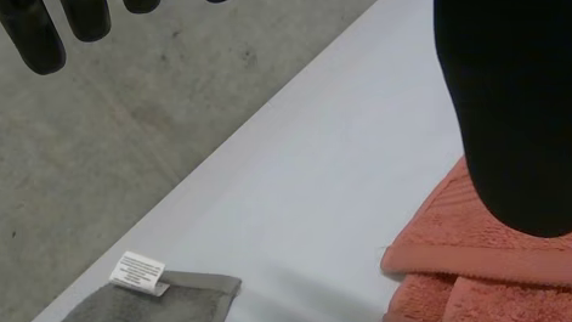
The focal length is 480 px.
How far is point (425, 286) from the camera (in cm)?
22.8
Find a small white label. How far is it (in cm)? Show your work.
Location: (137, 272)
Opposite edges: (137, 289), (147, 258)
Size in pixels = √((147 - 137)² + (289 - 258)²) = 33 px
Physical size ≈ 2.4 cm
Depth = focal length × physical size / size in pixels = 480 × 2.4 / 33 = 34.9 cm
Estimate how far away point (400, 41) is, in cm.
56.6
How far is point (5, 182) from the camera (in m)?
0.604
